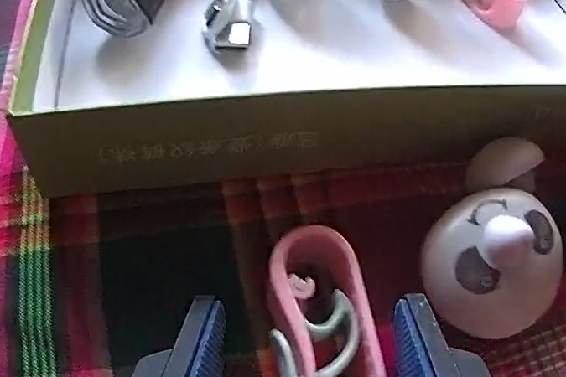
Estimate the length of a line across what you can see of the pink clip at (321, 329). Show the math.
Real size: about 2.5 cm
Endpoints: (272, 339), (371, 320)
Size in the image = sqrt((371 - 272)^2 + (339 - 320)^2) = 101 px
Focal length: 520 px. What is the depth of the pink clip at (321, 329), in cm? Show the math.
Distance = focal length * real size / size in the image = 520 * 2.5 / 101 = 12.9 cm
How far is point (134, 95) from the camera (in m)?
0.165
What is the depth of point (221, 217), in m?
0.145
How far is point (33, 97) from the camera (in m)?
0.132
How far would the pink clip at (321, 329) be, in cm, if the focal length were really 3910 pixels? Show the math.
Distance = focal length * real size / size in the image = 3910 * 2.5 / 101 = 96.8 cm
